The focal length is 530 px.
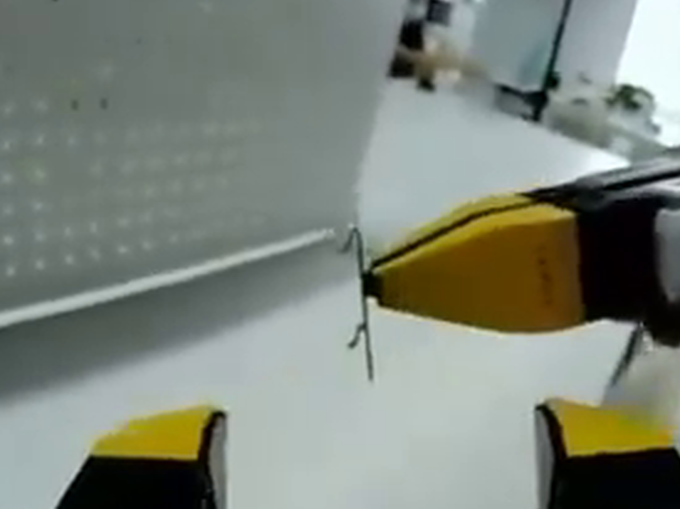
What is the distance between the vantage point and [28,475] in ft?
0.877

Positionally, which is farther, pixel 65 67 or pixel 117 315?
pixel 117 315

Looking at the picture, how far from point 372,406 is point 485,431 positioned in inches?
3.79

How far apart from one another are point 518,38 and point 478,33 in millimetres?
423

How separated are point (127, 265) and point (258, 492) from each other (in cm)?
23.6

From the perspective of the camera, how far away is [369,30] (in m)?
0.532

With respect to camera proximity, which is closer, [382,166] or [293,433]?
[293,433]

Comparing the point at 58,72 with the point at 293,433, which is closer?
the point at 58,72

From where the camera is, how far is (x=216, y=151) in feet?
1.509

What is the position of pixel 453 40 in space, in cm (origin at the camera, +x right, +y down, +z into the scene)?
(104.3, -194.6, 446.3)

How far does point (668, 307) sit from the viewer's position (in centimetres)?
10.2

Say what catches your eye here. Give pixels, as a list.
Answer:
- hook assembly (364, 300)

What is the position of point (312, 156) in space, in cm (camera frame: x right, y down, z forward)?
(-3.0, -10.6, 56.8)

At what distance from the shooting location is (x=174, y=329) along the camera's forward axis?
438mm

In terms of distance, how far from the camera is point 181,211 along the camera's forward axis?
1.527 ft

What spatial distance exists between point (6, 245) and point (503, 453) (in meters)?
0.414

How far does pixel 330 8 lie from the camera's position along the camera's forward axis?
1.550 ft

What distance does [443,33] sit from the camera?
14.301 feet
